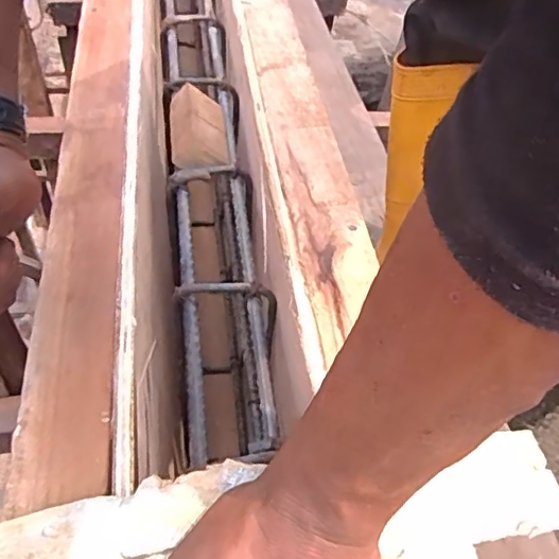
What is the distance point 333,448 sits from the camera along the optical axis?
23.2cm

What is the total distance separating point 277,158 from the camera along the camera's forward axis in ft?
1.714

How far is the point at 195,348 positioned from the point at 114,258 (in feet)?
0.301

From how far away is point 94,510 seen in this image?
30.9 centimetres

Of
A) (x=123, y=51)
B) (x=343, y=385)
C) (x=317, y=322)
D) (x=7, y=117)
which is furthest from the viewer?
(x=123, y=51)

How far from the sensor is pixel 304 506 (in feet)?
0.843

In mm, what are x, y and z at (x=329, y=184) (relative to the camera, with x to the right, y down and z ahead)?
(42, -81, 504)

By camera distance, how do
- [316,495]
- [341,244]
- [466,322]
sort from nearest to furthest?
[466,322]
[316,495]
[341,244]

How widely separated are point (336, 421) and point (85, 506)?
16.2 centimetres

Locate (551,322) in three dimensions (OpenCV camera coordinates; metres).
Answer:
(0.066, 0.011, 0.145)

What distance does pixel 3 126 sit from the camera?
32.7 centimetres

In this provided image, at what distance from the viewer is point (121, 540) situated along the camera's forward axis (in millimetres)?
300

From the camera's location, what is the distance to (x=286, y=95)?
0.584 meters

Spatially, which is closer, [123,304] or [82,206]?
[123,304]

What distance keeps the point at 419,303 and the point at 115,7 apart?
639mm

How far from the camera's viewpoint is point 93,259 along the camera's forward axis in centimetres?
44.4

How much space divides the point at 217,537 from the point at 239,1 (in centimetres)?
62.4

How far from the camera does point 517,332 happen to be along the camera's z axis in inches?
6.09

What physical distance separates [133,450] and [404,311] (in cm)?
22.9

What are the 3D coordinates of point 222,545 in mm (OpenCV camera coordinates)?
(-26, 120, 267)

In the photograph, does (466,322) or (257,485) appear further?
(257,485)

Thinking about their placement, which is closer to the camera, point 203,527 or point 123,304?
point 203,527
